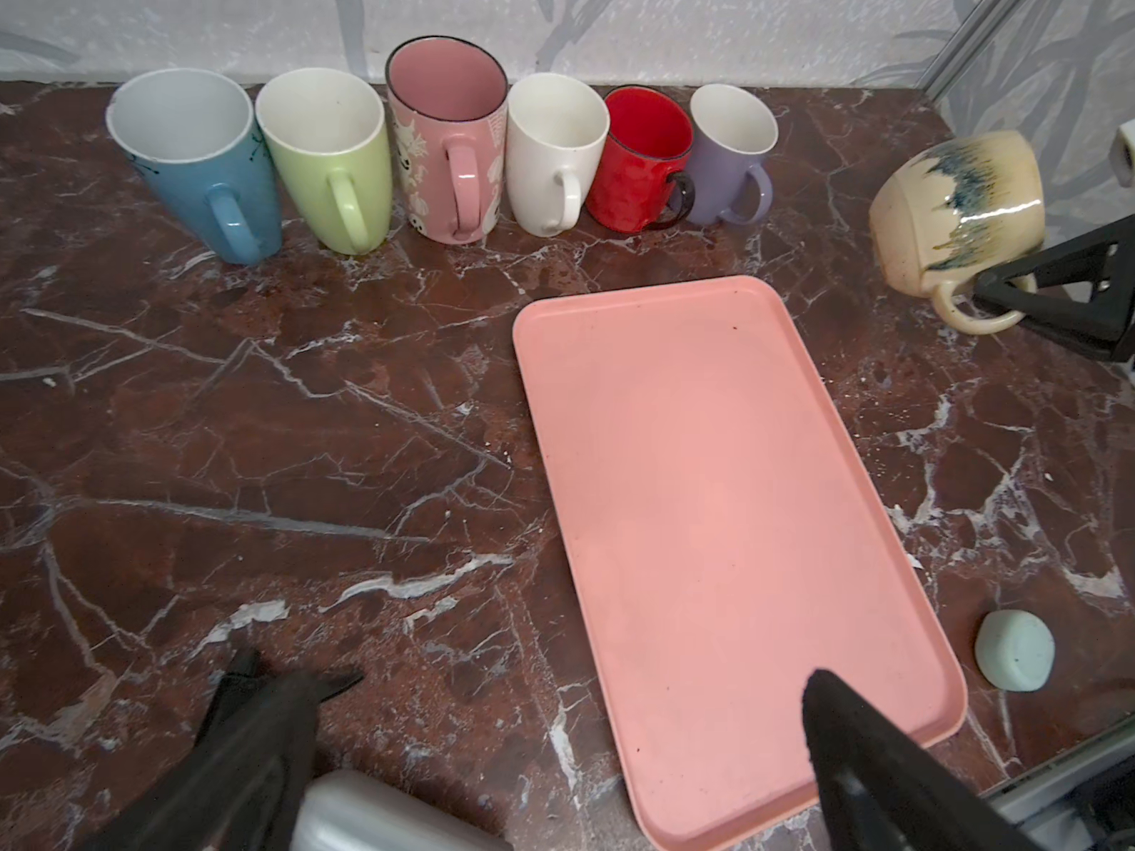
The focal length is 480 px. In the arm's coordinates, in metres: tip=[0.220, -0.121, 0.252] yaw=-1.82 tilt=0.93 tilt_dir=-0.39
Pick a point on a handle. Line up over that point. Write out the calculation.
Handle: pixel (341, 183)
Spot straight below the gripper: (490, 686)
Gap right in the image ≈ -0.122 m
Gap up in the image ≈ 0.287 m
Image right, in the arm's axes = (cos(yaw), sin(yaw)) = (cos(-1.82), sin(-1.82)) = (-0.247, -0.969)
Image up, in the arm's axes = (-sin(yaw), cos(yaw)) = (0.969, -0.247)
Move = gap right × image right + gap up × image up = -0.122 × (-0.247, -0.969) + 0.287 × (0.969, -0.247) = (0.308, 0.047) m
New position = tip + move = (0.220, -0.121) + (0.308, 0.047) = (0.528, -0.074) m
Distance to move = √(0.308² + 0.047²) = 0.312 m
Lined up before the move (within 0.02 m)? 0.312 ≥ 0.02, so no
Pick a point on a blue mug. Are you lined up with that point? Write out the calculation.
Blue mug: pixel (179, 117)
Spot straight below the gripper: (490, 686)
Gap right in the image ≈ -0.238 m
Gap up in the image ≈ 0.334 m
Image right, in the arm's axes = (cos(yaw), sin(yaw)) = (cos(-1.82), sin(-1.82)) = (-0.247, -0.969)
Image up, in the arm's axes = (-sin(yaw), cos(yaw)) = (0.969, -0.247)
Move = gap right × image right + gap up × image up = -0.238 × (-0.247, -0.969) + 0.334 × (0.969, -0.247) = (0.382, 0.148) m
New position = tip + move = (0.220, -0.121) + (0.382, 0.148) = (0.602, 0.027) m
Distance to move = √(0.382² + 0.148²) = 0.410 m
Lined up (within 0.02 m)? 0.410 ≥ 0.02, so no
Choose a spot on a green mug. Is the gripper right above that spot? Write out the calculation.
Green mug: pixel (322, 117)
Spot straight below the gripper: (490, 686)
Gap right in the image ≈ -0.151 m
Gap up in the image ≈ 0.364 m
Image right, in the arm's axes = (cos(yaw), sin(yaw)) = (cos(-1.82), sin(-1.82)) = (-0.247, -0.969)
Image up, in the arm's axes = (-sin(yaw), cos(yaw)) = (0.969, -0.247)
Move = gap right × image right + gap up × image up = -0.151 × (-0.247, -0.969) + 0.364 × (0.969, -0.247) = (0.390, 0.056) m
New position = tip + move = (0.220, -0.121) + (0.390, 0.056) = (0.610, -0.065) m
Distance to move = √(0.390² + 0.056²) = 0.394 m
Lined up (within 0.02 m)? 0.394 ≥ 0.02, so no
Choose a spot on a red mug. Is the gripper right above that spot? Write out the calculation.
Red mug: pixel (650, 168)
Spot straight below the gripper: (490, 686)
Gap right in the image ≈ 0.110 m
Gap up in the image ≈ 0.369 m
Image right, in the arm's axes = (cos(yaw), sin(yaw)) = (cos(-1.82), sin(-1.82)) = (-0.247, -0.969)
Image up, in the arm's axes = (-sin(yaw), cos(yaw)) = (0.969, -0.247)
Move = gap right × image right + gap up × image up = 0.110 × (-0.247, -0.969) + 0.369 × (0.969, -0.247) = (0.330, -0.198) m
New position = tip + move = (0.220, -0.121) + (0.330, -0.198) = (0.550, -0.319) m
Distance to move = √(0.330² + (-0.198)²) = 0.385 m
Lined up (within 0.02 m)? 0.385 ≥ 0.02, so no
